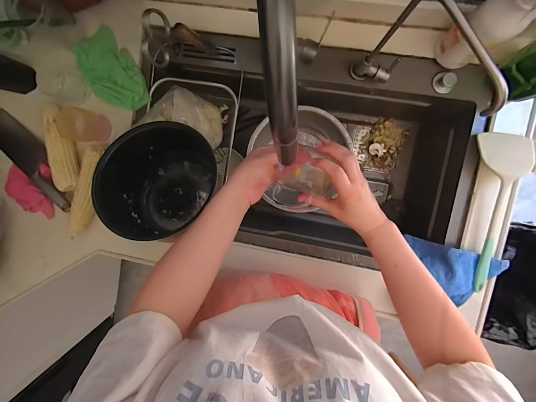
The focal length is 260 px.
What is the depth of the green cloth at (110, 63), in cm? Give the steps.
Opposite edges: (90, 37), (137, 110)
Actual size ≈ 19.5 cm
Size in pixels = √((137 - 90)² + (110 - 37)²) = 87 px
Depth = focal length × actual size / size in pixels = 260 × 19.5 / 87 = 58.3 cm
